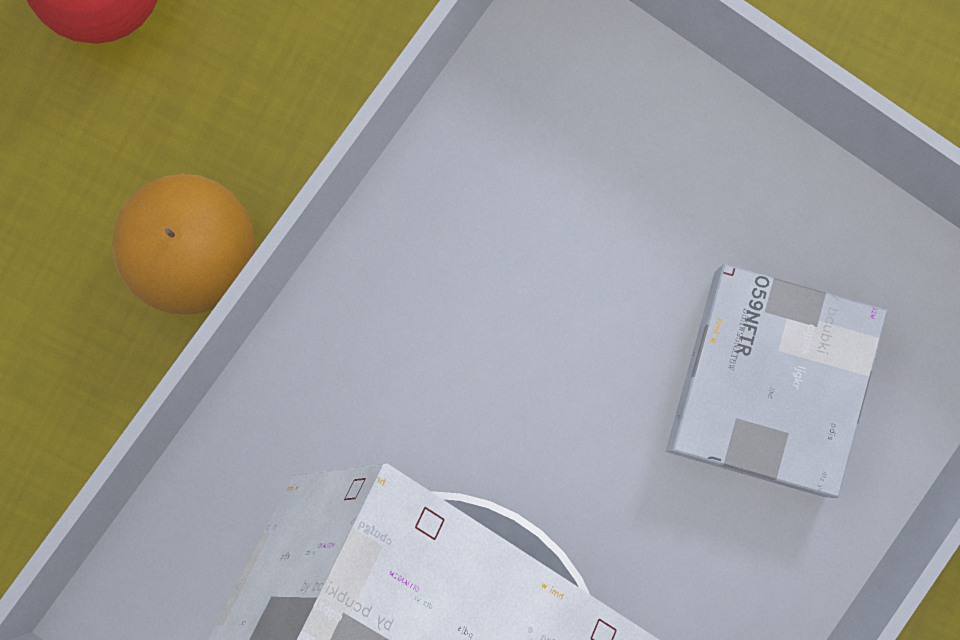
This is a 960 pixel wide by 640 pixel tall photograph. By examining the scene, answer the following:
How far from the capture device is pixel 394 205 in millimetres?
737

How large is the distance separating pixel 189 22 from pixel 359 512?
0.981ft

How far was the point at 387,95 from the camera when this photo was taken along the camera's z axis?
66.9 centimetres

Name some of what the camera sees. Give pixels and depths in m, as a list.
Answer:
- box (777, 381): 0.701 m

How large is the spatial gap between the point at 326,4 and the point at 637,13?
143 mm

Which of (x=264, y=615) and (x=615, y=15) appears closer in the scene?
(x=264, y=615)

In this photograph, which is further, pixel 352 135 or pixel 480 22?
pixel 480 22

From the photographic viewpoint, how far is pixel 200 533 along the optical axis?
0.72m

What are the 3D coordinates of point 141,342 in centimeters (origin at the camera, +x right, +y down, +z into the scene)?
(-15.3, 1.0, 73.4)

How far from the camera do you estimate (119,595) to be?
720mm

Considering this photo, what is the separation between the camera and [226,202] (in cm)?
69.6

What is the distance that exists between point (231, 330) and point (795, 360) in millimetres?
243

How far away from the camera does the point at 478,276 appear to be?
734mm

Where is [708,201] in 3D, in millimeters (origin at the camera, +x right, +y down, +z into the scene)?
(104, -54, 738)

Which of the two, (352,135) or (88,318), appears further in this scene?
(88,318)

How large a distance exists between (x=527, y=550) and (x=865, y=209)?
21.9cm

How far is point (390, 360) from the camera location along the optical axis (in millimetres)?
730

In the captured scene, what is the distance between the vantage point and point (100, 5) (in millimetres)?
700
